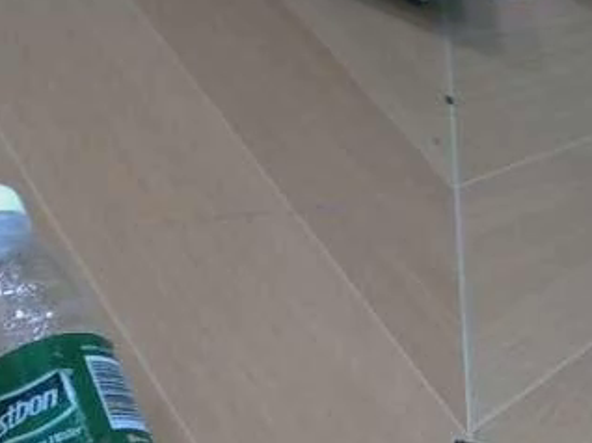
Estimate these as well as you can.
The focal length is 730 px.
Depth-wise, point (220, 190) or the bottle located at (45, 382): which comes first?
The bottle located at (45, 382).
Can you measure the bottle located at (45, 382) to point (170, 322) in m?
Approximately 0.120m.
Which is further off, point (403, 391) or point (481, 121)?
Point (481, 121).
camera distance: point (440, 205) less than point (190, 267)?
Nope.
